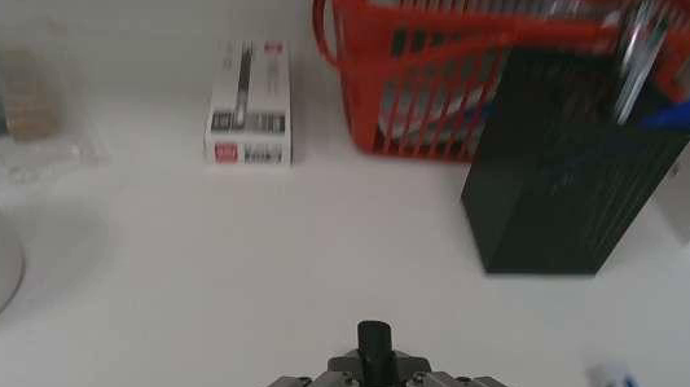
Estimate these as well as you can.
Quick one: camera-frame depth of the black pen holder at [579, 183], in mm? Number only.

253

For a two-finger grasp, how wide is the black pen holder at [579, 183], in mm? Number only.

96

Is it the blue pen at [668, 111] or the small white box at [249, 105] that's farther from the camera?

small white box

